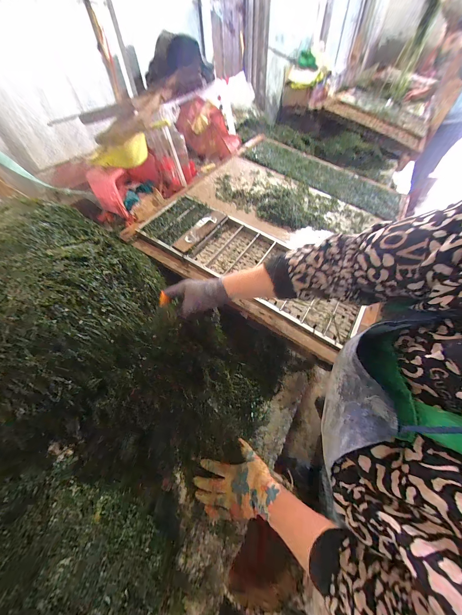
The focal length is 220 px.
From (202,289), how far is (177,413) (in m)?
0.307

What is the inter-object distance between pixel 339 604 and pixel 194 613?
291 millimetres

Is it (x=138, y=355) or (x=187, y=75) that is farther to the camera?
(x=187, y=75)

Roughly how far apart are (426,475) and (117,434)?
585 millimetres

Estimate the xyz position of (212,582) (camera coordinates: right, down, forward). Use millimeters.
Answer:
(-33, 503, 398)

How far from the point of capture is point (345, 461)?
248 millimetres

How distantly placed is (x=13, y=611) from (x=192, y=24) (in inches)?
88.67

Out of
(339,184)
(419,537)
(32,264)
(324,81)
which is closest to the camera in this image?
(419,537)

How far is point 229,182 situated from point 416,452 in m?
0.951

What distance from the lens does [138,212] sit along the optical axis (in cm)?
89.0

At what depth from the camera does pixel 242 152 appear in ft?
3.455

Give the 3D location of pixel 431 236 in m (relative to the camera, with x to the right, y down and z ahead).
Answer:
(0.211, -0.075, 0.230)

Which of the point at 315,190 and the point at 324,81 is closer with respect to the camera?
the point at 315,190

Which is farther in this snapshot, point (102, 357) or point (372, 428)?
point (102, 357)

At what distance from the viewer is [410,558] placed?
0.162m

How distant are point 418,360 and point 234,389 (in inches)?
16.22

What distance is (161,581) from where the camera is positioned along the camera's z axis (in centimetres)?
38.4

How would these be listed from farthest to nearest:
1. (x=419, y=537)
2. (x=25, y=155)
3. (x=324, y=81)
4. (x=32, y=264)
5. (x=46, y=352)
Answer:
(x=324, y=81) → (x=25, y=155) → (x=32, y=264) → (x=46, y=352) → (x=419, y=537)

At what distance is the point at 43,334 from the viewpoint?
0.426 m

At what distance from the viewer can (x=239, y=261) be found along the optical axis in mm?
697

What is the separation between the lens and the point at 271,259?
2.323ft

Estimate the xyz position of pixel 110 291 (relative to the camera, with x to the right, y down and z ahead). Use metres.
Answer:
(-0.296, -0.040, 0.535)

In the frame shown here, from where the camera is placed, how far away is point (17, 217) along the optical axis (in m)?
0.567
